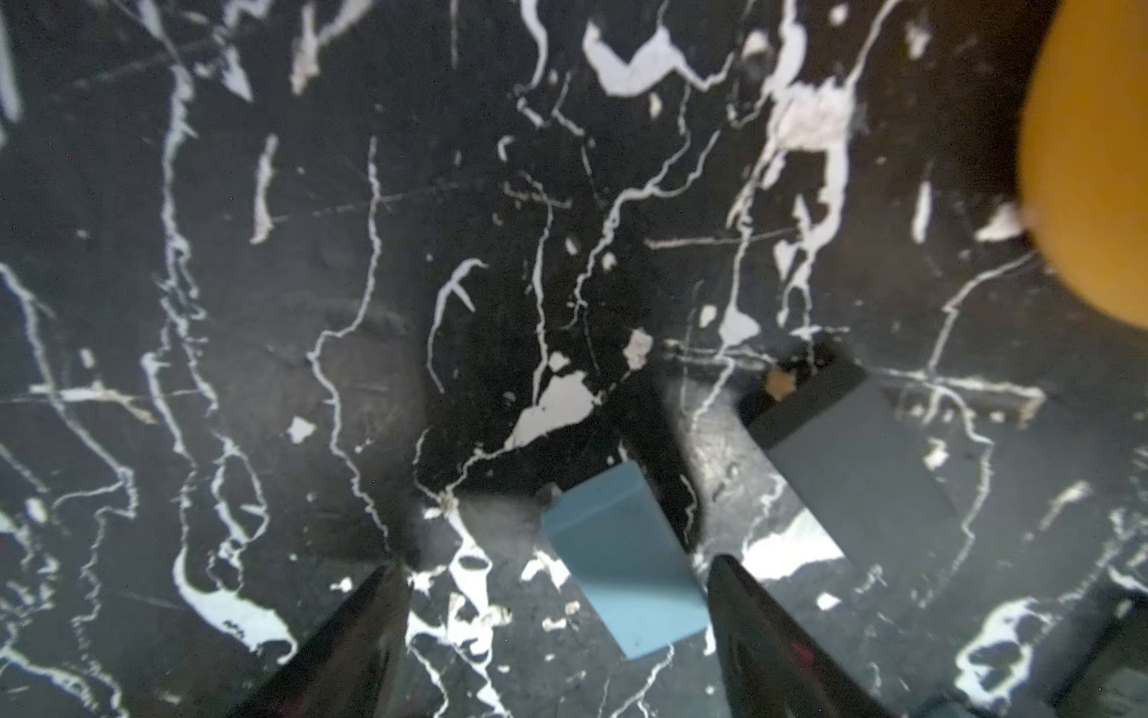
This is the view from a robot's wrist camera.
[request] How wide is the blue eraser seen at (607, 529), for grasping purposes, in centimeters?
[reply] That'd be about 2.4 cm.
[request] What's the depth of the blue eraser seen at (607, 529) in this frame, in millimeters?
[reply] The depth is 87 mm.
